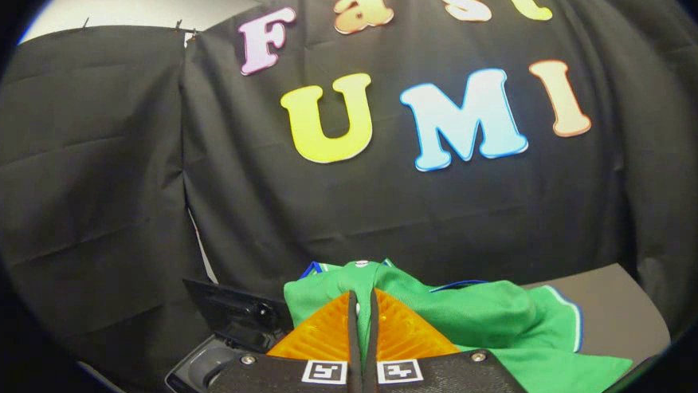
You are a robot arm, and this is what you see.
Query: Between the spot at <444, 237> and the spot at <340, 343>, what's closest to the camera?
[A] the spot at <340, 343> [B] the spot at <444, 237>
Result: A
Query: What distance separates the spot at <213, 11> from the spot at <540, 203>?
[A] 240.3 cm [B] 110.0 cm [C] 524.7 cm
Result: A
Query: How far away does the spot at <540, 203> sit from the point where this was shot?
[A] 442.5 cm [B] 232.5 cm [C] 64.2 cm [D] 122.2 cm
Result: C
